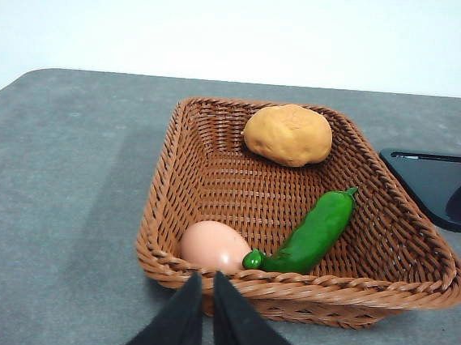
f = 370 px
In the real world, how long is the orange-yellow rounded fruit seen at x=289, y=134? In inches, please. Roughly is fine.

Around 4 inches, longest side.

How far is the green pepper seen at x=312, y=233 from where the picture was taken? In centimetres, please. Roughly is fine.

That's 27 centimetres.

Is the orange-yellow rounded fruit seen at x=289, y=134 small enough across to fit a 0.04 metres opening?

no

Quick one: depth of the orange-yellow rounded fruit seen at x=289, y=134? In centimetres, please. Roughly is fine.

It's about 37 centimetres away.

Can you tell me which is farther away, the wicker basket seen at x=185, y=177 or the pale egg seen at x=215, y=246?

the wicker basket

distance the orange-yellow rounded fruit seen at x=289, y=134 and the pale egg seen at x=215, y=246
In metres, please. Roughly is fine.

Close to 0.18 metres.

